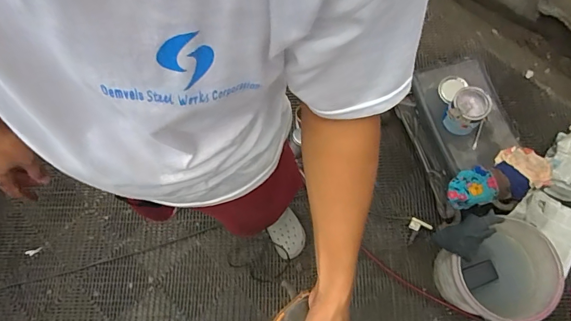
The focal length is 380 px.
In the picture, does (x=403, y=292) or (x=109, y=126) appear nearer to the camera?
(x=109, y=126)

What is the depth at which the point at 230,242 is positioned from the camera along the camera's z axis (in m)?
1.405

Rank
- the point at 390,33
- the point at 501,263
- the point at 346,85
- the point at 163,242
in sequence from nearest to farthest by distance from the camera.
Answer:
the point at 390,33 < the point at 346,85 < the point at 501,263 < the point at 163,242

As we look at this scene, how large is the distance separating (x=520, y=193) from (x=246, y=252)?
920mm

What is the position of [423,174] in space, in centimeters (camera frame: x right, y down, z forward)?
(51.9, 5.5, 141.2)

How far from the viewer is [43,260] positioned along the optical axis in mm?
1437

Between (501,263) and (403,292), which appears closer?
(501,263)

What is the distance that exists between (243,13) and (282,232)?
1.164m

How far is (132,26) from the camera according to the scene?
0.236 m

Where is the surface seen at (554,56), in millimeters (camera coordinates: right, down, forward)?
(1278, -491, 1787)

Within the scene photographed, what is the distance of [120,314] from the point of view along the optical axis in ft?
4.445

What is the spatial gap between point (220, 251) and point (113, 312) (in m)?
0.424

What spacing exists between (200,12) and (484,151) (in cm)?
111.3

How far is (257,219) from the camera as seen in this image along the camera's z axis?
82.9 cm

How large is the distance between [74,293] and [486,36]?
190.8cm

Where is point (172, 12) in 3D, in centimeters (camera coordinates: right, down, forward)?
(-6.6, -8.7, 23.4)

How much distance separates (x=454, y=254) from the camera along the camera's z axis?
1.056 m

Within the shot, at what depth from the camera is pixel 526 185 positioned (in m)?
1.084

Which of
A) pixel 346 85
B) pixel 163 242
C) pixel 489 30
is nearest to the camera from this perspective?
pixel 346 85

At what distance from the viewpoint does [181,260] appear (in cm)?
140.4

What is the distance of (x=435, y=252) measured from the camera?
1.314 meters

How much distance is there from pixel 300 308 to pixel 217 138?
0.886ft

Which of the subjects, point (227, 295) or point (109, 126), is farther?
point (227, 295)
